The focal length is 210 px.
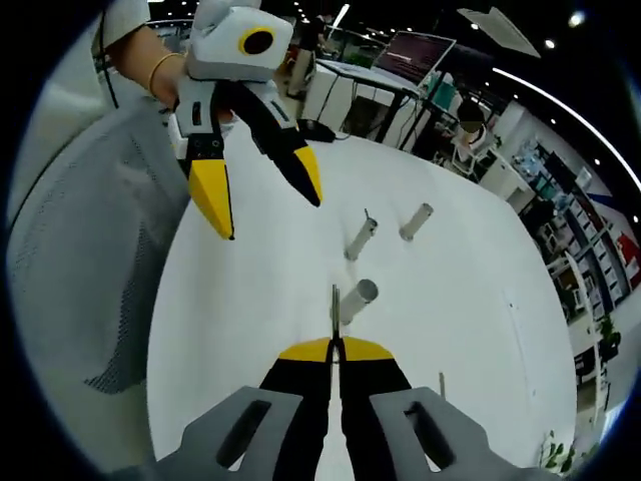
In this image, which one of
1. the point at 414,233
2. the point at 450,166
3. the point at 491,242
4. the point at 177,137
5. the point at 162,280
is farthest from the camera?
the point at 450,166

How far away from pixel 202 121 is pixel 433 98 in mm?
1975

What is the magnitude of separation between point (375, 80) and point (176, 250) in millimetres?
586

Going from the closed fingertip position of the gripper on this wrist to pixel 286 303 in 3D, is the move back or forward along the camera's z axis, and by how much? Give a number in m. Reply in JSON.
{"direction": "forward", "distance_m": 0.080}

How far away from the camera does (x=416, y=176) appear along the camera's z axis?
1.582 ft

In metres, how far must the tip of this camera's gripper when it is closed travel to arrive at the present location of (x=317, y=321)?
0.082

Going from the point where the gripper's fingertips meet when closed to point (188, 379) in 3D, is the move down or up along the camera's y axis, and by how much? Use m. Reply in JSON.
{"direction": "down", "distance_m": 0.057}

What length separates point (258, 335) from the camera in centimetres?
17.7

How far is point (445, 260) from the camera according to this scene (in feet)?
1.065

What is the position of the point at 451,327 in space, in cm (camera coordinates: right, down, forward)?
(16.8, 11.5, 24.5)

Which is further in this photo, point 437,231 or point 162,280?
point 437,231

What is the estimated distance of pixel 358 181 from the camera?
0.377 m

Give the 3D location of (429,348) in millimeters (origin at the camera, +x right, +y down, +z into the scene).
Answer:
(121, 127, 218)

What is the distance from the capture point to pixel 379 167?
1.448 ft

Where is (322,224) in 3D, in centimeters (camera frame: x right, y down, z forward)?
(-1.2, -2.6, 28.5)

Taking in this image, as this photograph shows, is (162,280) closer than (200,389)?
No

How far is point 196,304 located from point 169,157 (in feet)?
0.650

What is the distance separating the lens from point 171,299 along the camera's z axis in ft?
0.537

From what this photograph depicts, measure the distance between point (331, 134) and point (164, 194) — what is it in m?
0.368

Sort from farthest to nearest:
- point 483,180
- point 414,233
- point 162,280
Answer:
point 483,180
point 414,233
point 162,280

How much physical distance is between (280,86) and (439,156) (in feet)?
10.218

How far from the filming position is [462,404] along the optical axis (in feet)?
0.575

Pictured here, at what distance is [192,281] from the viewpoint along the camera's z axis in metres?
0.183

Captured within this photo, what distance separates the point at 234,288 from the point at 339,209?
0.612ft

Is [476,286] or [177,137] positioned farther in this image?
[476,286]

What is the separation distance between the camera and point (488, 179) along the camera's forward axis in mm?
2692

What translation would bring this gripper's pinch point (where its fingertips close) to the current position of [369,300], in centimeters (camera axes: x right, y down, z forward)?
(2.6, -1.8, 3.7)
